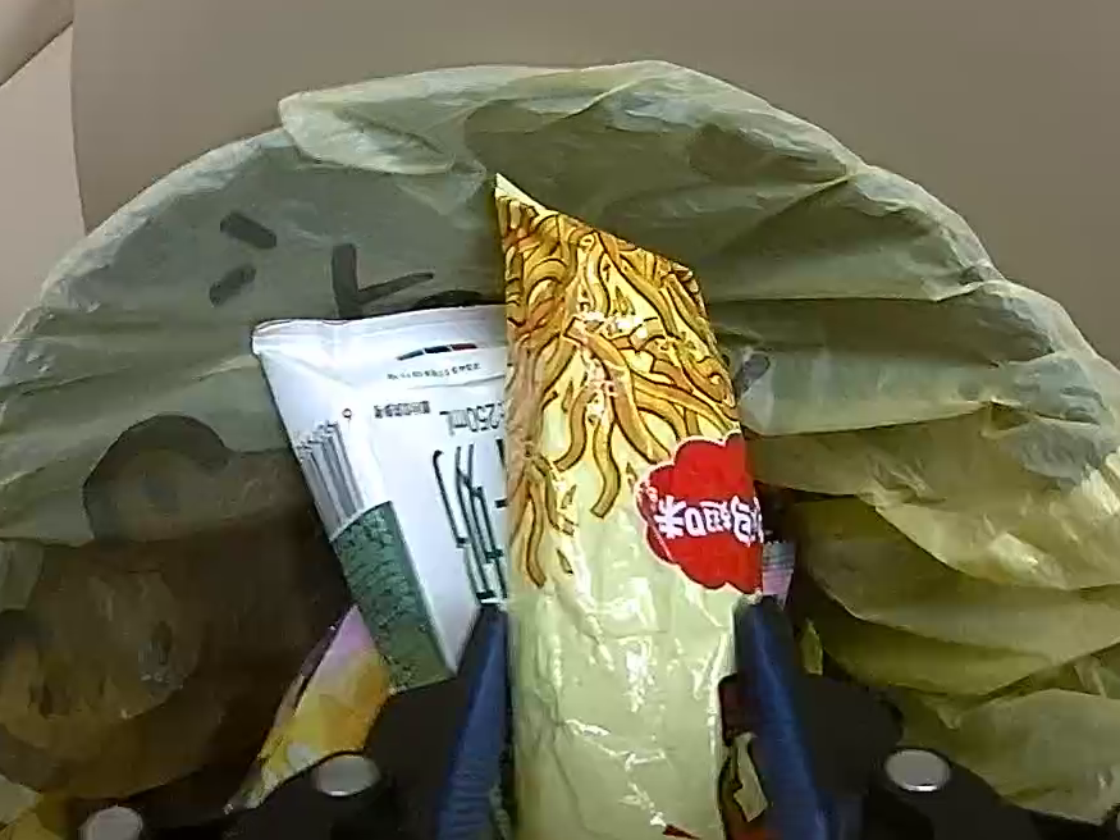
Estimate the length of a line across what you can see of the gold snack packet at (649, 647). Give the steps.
Real span ≈ 3.2 cm
Endpoints: (512, 664), (734, 638)
Apparent span = sqrt((734 - 512)^2 + (664 - 638)^2) = 224 px
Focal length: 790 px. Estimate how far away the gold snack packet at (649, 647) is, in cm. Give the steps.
Distance = focal length * real span / apparent span = 790 * 3.2 / 224 = 11.3 cm
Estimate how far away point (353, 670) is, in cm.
12.5
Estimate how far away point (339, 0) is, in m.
0.11
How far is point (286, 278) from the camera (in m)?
0.12
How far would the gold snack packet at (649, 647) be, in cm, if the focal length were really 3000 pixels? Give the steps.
Distance = focal length * real span / apparent span = 3000 * 3.2 / 224 = 42.9 cm
